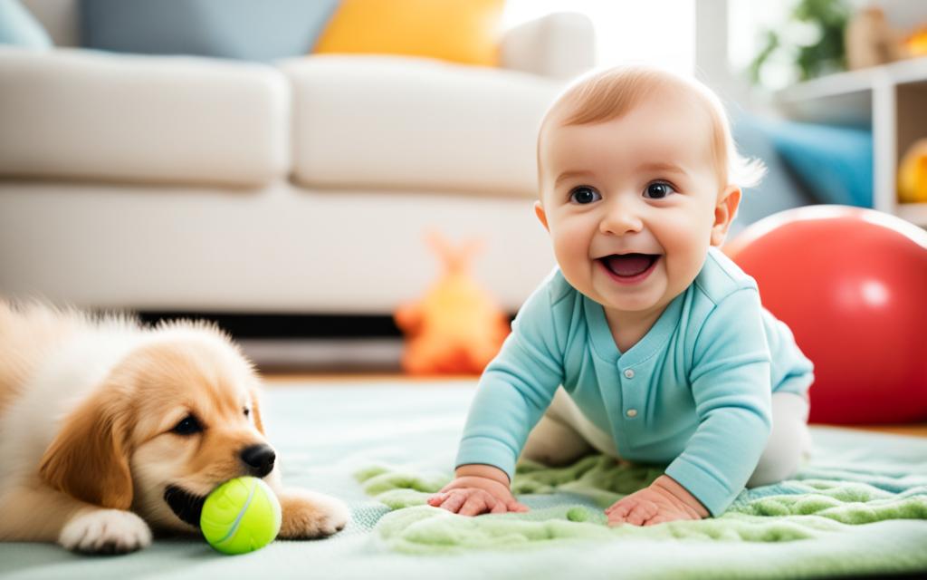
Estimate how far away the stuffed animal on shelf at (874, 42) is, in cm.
356.1
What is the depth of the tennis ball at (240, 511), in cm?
77.6
